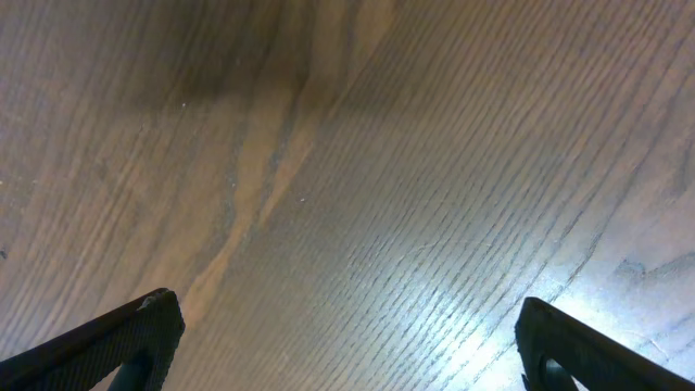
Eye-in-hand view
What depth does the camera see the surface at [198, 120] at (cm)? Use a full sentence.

The surface at [198, 120] lies at roughly 20.5 centimeters from the camera.

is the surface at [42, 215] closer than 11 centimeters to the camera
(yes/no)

No.

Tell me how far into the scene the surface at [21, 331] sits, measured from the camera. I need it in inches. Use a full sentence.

The z-distance from the camera to the surface at [21, 331] is 9.5 inches.

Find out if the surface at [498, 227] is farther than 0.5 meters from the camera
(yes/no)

No.

